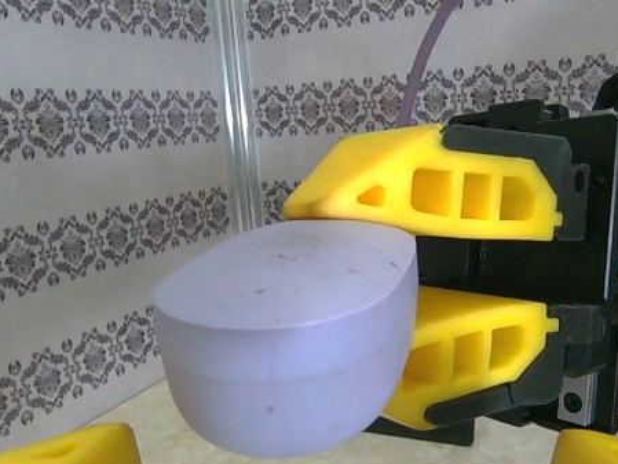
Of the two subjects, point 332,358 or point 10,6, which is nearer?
point 332,358

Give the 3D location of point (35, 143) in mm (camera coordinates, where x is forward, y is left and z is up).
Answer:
(576, 282, 90)

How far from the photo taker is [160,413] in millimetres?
635

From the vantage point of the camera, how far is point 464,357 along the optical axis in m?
0.125

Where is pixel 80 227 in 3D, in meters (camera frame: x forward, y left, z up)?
(0.623, 0.256, 0.004)

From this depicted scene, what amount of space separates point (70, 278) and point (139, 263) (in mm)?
97

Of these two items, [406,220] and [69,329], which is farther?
[69,329]

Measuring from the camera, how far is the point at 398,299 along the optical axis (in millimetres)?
82

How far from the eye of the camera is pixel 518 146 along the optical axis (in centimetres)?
12.7

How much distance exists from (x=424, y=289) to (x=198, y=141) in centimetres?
66.4

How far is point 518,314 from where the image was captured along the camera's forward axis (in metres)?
0.127

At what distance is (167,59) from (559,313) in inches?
26.88

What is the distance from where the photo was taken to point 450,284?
17.8 centimetres

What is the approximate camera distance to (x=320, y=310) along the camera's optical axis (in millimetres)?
73

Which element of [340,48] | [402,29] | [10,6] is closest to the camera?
[10,6]

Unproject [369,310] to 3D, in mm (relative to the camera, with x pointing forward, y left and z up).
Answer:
(75, -9, -11)

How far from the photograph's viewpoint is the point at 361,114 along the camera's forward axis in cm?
72.1

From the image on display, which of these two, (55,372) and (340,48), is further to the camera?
(340,48)

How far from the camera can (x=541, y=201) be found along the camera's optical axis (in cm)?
12.9

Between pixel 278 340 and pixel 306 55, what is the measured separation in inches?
28.39

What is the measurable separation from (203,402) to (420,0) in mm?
664

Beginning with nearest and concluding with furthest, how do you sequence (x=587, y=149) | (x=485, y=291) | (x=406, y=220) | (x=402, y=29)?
(x=406, y=220) < (x=587, y=149) < (x=485, y=291) < (x=402, y=29)

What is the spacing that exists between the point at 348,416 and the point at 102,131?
631mm
